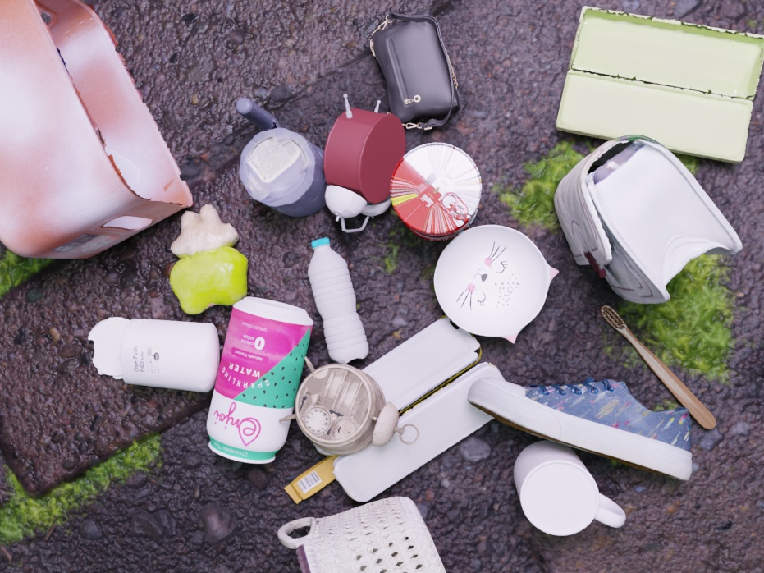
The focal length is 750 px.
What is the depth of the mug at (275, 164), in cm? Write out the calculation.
Edge pixels: (239, 98), (319, 210)
Real span ~ 14.6 cm
Apparent span = sqrt((319 - 239)**2 + (210 - 98)**2) = 138 px
Depth = focal length * real span / apparent span = 750 * 14.6 / 138 = 79.3 cm
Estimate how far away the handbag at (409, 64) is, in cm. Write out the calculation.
Edge pixels: (392, 13), (430, 129)
Real span ~ 12.9 cm
Apparent span = sqrt((430 - 392)**2 + (129 - 13)**2) = 122 px
Depth = focal length * real span / apparent span = 750 * 12.9 / 122 = 79.3 cm
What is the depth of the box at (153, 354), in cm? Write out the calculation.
Edge pixels: (87, 338), (219, 347)
Real span ~ 14.8 cm
Apparent span = sqrt((219 - 87)**2 + (347 - 338)**2) = 132 px
Depth = focal length * real span / apparent span = 750 * 14.8 / 132 = 84.1 cm
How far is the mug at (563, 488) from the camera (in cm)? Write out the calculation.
Edge pixels: (542, 440), (616, 528)
Real span ~ 11.7 cm
Apparent span = sqrt((616 - 542)**2 + (528 - 440)**2) = 115 px
Depth = focal length * real span / apparent span = 750 * 11.7 / 115 = 76.3 cm
